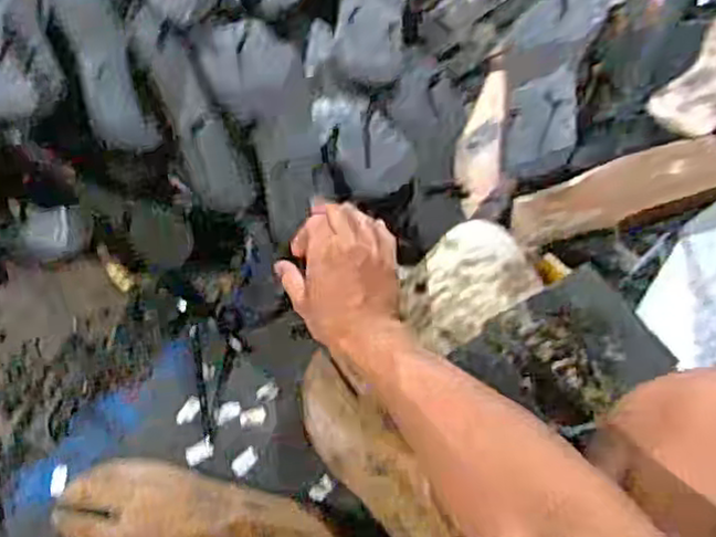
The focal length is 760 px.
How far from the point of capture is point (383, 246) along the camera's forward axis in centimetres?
65.2

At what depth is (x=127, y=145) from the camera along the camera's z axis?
2.291 feet

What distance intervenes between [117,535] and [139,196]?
1.040ft

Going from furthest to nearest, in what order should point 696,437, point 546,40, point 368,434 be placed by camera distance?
point 546,40, point 368,434, point 696,437

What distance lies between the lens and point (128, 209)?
0.71m

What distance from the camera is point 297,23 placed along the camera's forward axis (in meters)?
0.79

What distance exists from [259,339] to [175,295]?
0.303 feet

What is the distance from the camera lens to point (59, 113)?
2.222 feet

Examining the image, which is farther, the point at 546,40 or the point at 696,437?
the point at 546,40

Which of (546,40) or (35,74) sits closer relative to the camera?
(35,74)

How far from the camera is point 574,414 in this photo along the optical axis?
61.7 cm

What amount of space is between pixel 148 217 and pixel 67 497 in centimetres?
27.5

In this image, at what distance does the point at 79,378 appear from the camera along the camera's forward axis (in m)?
0.69

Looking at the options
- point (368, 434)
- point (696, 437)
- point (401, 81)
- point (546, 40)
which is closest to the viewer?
point (696, 437)

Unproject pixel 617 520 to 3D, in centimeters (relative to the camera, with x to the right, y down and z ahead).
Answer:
(12.4, 12.5, 39.5)

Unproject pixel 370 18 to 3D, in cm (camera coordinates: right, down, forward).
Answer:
(0.5, -24.2, 80.0)

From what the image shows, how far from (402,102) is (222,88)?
17.6 centimetres

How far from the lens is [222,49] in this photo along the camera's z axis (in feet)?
2.39

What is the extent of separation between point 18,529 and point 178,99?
16.59 inches

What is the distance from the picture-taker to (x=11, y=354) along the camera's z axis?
2.259 ft

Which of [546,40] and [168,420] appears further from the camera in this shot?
[546,40]

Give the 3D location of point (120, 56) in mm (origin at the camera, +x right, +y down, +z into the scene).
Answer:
(-215, -191, 684)

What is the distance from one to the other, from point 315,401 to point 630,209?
0.36m
